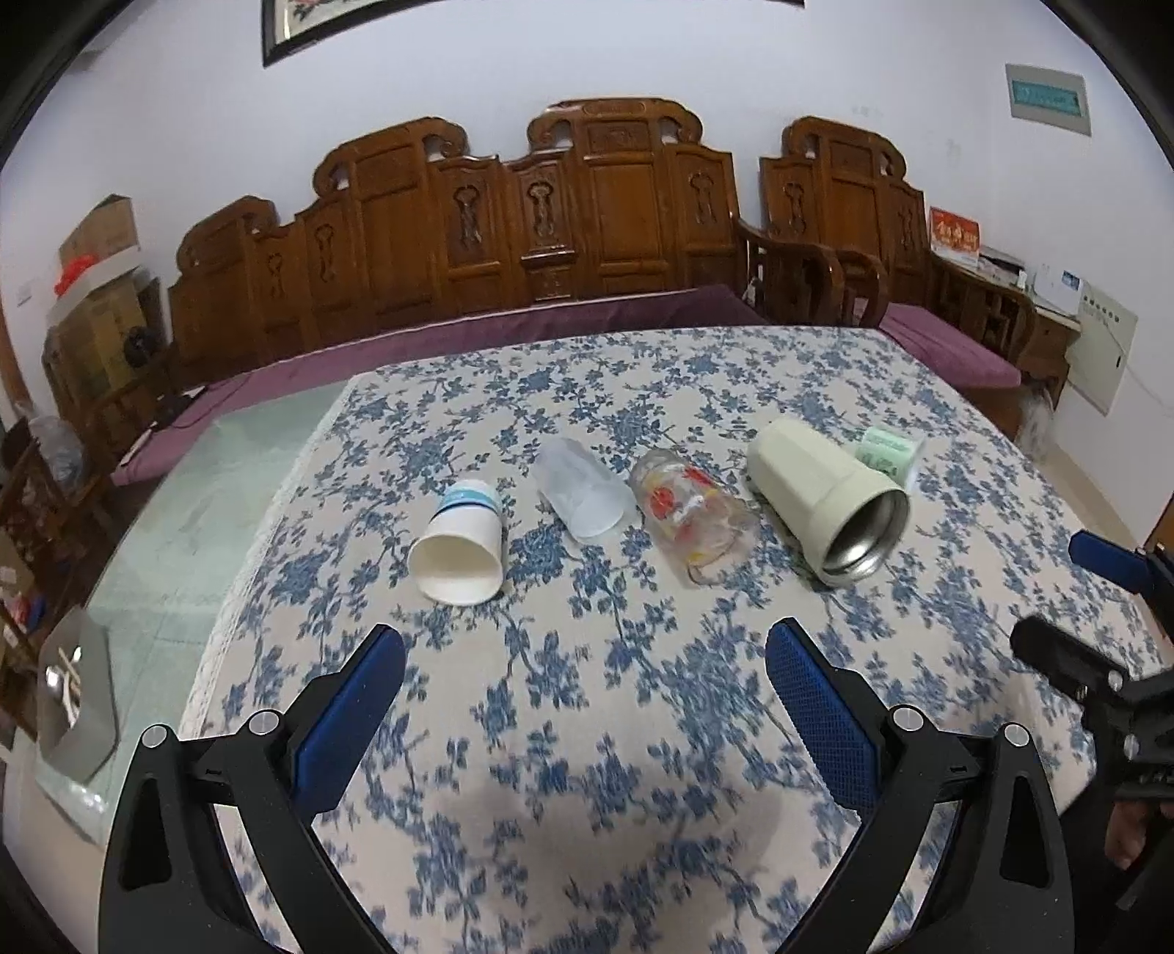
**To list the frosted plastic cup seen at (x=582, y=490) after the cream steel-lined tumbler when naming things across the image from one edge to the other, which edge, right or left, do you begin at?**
right

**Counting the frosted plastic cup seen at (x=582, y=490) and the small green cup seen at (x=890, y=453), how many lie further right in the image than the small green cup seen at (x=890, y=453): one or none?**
none

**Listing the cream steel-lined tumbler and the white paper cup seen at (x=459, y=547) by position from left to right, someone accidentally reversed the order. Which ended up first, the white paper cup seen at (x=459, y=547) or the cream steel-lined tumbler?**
the cream steel-lined tumbler

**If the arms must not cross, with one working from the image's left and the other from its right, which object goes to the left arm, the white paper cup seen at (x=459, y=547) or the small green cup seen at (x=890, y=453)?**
the white paper cup

